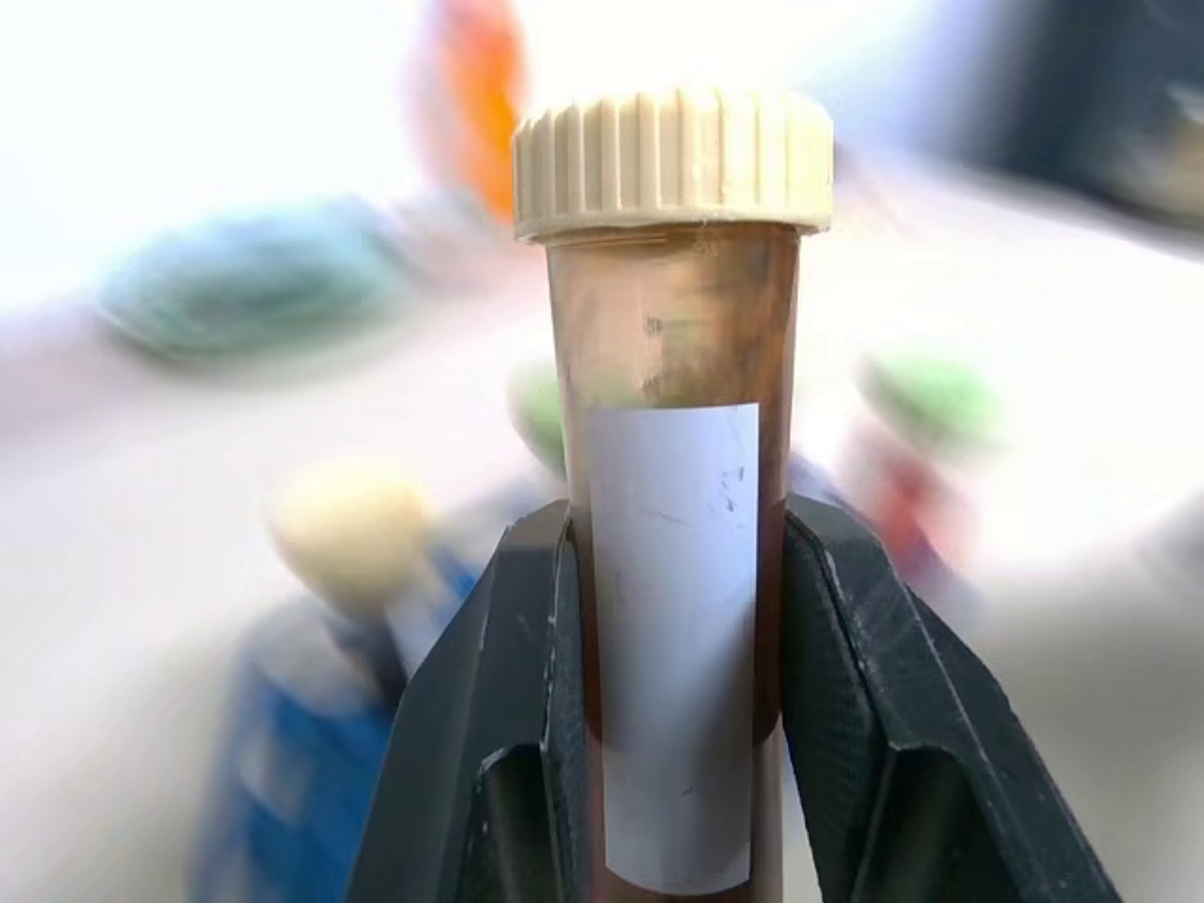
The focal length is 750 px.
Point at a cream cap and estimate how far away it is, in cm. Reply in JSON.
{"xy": [687, 155], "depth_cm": 6.5}
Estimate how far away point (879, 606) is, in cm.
6.8
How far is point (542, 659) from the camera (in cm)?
6.4
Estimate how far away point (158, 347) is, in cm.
48.4
